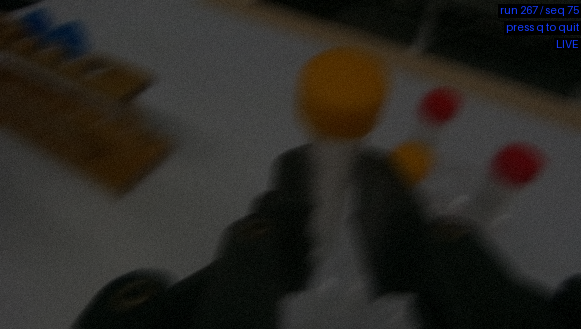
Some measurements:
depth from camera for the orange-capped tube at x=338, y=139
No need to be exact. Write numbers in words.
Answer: Three inches.
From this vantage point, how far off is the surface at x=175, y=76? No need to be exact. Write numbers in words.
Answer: Sixteen inches.
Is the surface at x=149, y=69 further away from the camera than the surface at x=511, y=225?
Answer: Yes.
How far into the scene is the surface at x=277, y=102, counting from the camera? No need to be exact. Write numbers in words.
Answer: Fifteen inches.
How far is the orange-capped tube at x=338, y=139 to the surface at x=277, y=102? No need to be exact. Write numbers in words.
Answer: Thirteen inches.
